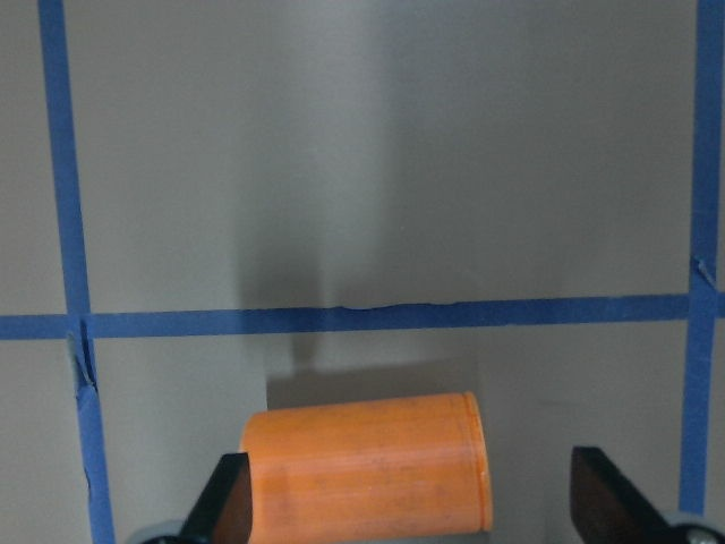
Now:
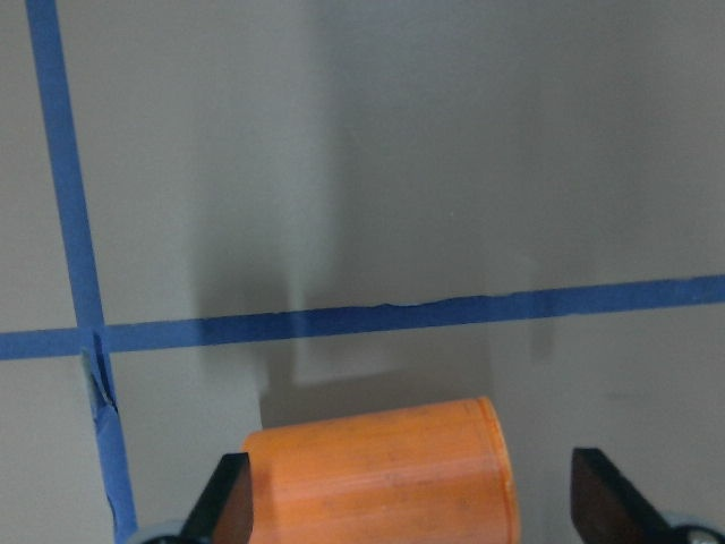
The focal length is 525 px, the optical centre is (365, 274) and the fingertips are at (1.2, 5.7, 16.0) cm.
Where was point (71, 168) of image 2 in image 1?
[71, 173]
